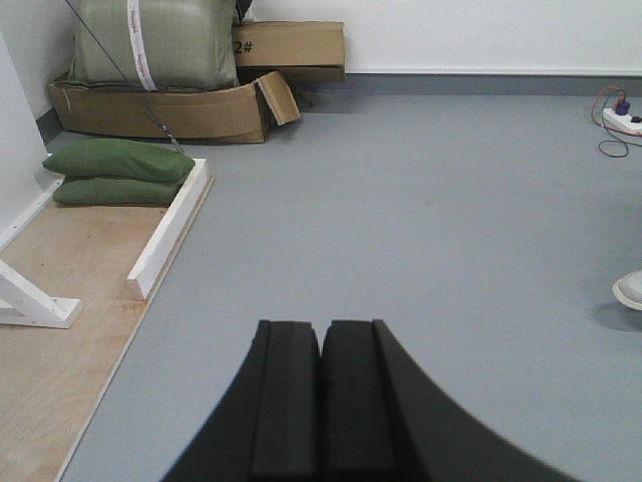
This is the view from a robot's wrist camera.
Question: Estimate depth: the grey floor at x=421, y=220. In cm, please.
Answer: approximately 167.6 cm

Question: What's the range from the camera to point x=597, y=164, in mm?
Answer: approximately 1943 mm

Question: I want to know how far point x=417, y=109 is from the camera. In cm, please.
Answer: approximately 239.2 cm

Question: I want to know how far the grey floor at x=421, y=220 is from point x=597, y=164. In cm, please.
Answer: approximately 81.1 cm

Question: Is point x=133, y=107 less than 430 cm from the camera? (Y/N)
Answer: Y

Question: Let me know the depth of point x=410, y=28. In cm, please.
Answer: approximately 234.8 cm

